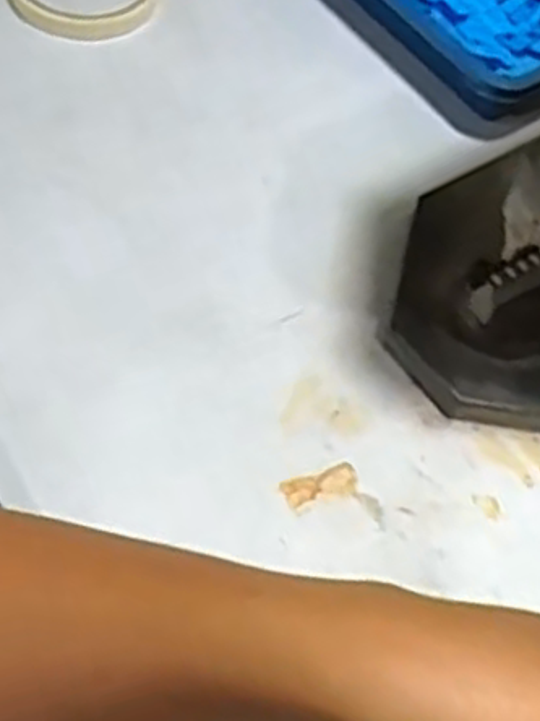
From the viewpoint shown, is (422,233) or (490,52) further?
(490,52)

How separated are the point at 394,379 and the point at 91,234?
0.535ft

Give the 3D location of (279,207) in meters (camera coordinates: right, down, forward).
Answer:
(0.005, -0.079, 0.524)

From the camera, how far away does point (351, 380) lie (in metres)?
0.475

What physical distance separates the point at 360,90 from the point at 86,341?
0.228 metres

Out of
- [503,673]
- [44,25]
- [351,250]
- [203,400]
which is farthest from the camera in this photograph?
[44,25]

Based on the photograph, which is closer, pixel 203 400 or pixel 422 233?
pixel 203 400

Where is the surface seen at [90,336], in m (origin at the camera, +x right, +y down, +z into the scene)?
(-0.083, -0.011, 0.463)

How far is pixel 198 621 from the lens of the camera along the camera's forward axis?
29.6 centimetres

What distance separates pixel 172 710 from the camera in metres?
0.302

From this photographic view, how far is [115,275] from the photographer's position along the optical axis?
1.593ft

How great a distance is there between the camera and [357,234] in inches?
20.46

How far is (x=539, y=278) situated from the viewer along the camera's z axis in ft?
1.489

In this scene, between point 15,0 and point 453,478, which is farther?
point 15,0

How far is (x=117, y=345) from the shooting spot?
46.3 centimetres

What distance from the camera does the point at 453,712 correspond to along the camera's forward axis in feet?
0.927

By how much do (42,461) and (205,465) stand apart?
0.069 m

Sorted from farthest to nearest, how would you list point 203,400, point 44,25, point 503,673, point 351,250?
point 44,25 → point 351,250 → point 203,400 → point 503,673

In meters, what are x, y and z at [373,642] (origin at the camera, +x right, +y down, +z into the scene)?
(0.028, 0.076, 0.292)

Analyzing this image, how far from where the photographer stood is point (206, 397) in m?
0.456

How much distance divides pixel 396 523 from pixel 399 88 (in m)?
0.260

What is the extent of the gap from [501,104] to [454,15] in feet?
0.250

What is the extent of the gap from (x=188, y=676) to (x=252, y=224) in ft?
0.891
